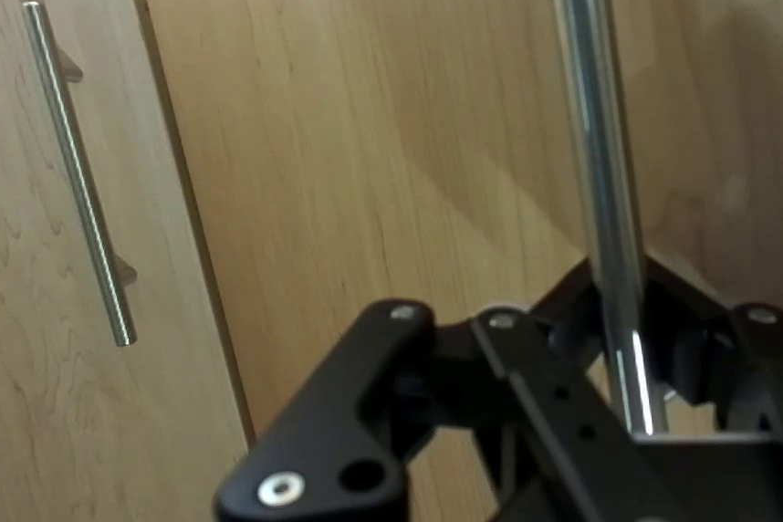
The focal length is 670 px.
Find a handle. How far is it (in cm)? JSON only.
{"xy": [47, 57], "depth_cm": 37.6}
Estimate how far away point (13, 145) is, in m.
0.407
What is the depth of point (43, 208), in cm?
41.5
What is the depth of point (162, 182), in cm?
42.0
